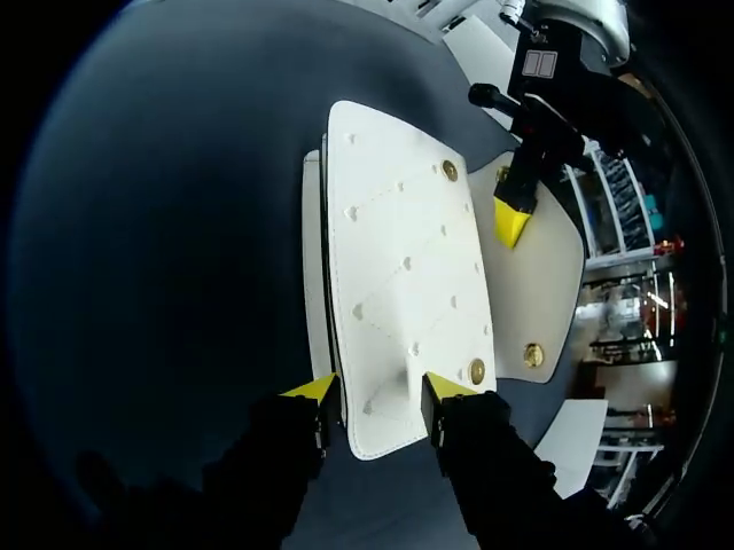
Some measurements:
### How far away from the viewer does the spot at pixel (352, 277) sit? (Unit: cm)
Maybe 11.0 centimeters.

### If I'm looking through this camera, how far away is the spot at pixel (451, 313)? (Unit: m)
0.144 meters, roughly.

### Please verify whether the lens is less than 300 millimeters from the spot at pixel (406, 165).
yes

